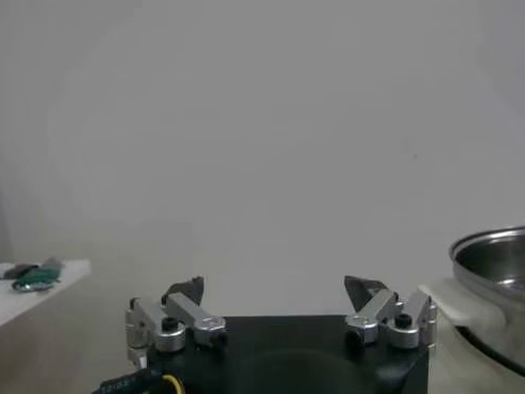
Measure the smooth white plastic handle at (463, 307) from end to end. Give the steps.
Actual span ≈ 7.7 cm
Edge pixels: (429, 285), (494, 328)
Apparent span = √((494 - 429)² + (328 - 285)²) = 78 px
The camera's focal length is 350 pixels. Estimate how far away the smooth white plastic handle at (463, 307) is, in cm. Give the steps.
Depth = focal length · actual span / apparent span = 350 · 7.7 / 78 = 34.6 cm
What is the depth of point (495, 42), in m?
0.578
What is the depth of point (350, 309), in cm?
66.6
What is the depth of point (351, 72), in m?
0.610
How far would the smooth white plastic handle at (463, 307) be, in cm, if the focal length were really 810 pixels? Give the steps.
Depth = focal length · actual span / apparent span = 810 · 7.7 / 78 = 80.0 cm
